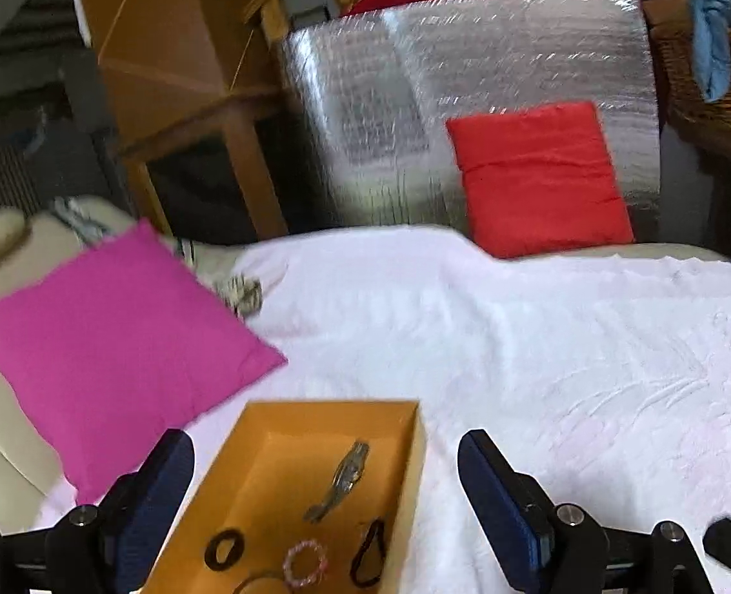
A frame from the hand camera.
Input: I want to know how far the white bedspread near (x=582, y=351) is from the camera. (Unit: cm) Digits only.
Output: 45.0
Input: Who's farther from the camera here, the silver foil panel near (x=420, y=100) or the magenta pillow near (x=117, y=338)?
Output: silver foil panel
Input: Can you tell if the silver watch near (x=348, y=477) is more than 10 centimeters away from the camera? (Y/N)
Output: Y
